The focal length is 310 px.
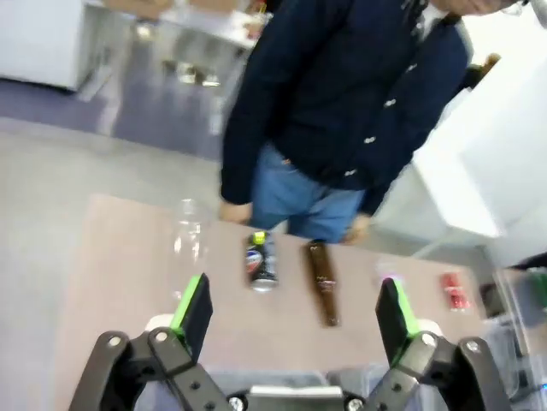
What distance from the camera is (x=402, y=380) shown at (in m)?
0.07

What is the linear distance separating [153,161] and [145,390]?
5.488 feet

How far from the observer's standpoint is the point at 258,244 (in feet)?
2.01

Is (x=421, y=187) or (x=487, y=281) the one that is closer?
(x=421, y=187)

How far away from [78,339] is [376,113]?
2.215 ft

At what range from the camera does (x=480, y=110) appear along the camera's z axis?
1.71 meters

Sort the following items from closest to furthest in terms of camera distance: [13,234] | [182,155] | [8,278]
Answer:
[8,278] → [13,234] → [182,155]

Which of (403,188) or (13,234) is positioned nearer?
(13,234)

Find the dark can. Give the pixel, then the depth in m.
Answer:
[261, 259], 0.593 m

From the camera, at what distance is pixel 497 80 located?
1.57m

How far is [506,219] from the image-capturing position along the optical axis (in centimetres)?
264.2

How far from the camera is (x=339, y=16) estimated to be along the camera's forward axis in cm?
44.0

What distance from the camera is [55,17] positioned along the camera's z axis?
1.27 meters

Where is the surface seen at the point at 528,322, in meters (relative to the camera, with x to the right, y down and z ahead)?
(1.481, 0.651, 1.271)

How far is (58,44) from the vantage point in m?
1.43

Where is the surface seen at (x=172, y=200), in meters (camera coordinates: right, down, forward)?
(-0.592, -0.054, 1.745)

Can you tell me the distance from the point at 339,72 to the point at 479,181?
2412 mm

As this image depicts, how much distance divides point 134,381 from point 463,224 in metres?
1.45

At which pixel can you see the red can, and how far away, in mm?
(453,292), 828 mm
